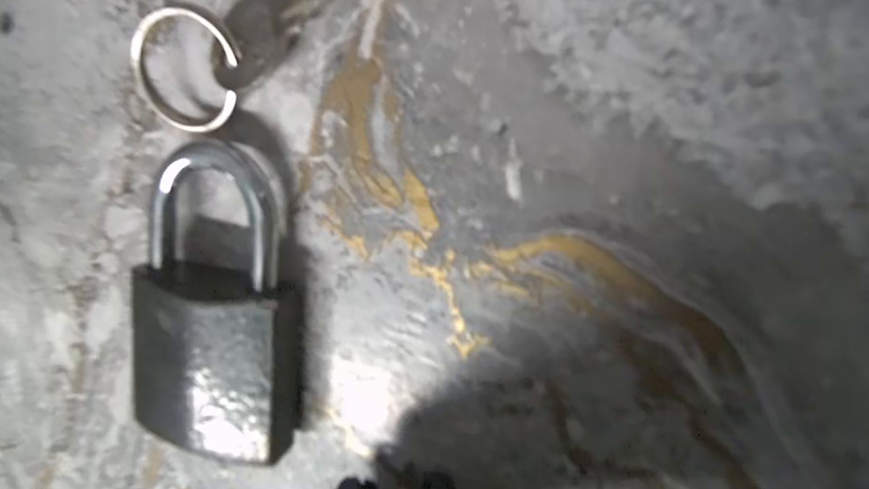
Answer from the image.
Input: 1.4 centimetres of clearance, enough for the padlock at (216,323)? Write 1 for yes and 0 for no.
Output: 0
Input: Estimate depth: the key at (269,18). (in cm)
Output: about 10.2 centimetres
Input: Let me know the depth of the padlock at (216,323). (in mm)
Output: about 99 millimetres
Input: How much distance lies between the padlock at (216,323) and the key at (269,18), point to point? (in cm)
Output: about 4.9 centimetres
